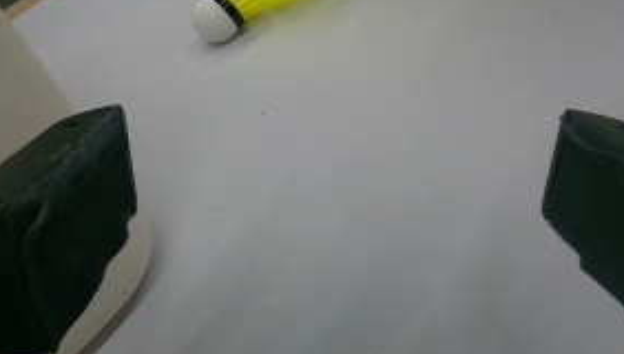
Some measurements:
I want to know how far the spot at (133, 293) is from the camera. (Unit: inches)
6.9 in
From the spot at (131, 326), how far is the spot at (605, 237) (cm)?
14.6 cm
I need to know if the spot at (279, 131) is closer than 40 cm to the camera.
yes
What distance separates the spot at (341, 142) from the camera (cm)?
19.8 cm
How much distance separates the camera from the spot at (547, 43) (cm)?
20.7 cm
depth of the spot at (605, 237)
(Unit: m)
0.083 m
